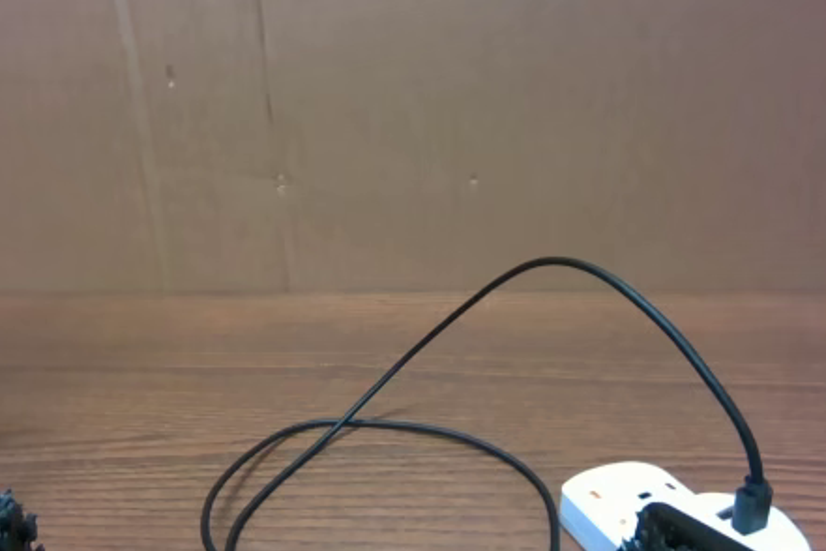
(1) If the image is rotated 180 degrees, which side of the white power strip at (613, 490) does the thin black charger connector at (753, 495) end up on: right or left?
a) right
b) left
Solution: b
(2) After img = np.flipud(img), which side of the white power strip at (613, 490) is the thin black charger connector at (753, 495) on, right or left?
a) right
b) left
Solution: a
